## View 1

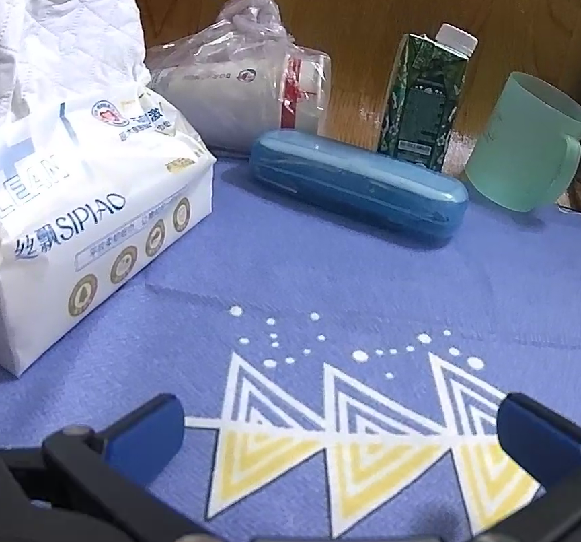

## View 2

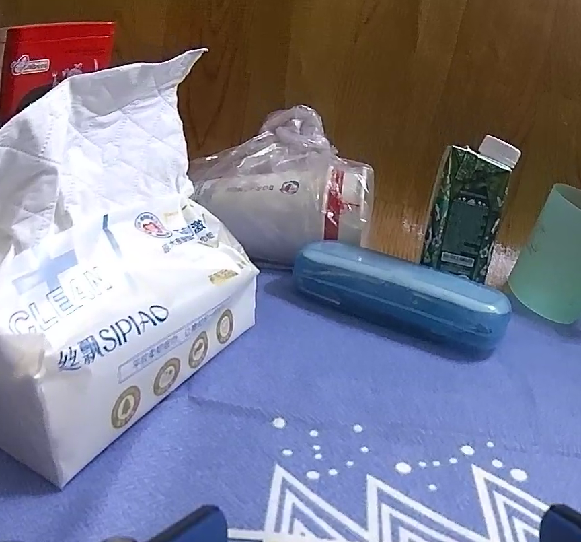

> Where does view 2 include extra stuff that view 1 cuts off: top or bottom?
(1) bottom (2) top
(2) top
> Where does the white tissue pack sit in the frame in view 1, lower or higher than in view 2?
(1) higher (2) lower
(1) higher
